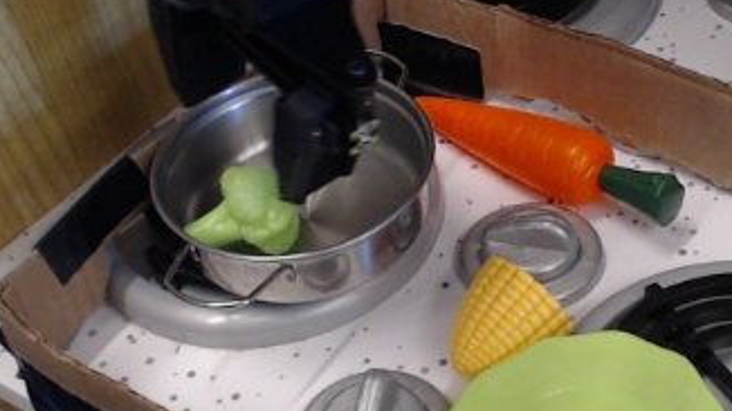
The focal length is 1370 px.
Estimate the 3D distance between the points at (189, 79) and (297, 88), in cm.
6.3
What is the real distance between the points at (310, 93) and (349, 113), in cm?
1.3
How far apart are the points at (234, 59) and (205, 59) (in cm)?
1.4
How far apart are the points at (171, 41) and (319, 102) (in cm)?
6.7
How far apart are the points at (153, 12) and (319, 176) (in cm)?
7.3
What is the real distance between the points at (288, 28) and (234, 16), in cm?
1.6
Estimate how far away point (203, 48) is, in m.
0.449
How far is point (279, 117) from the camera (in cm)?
40.9
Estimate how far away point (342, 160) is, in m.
0.446
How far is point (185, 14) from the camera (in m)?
0.428
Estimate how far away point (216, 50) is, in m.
0.455
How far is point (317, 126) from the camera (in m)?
0.405
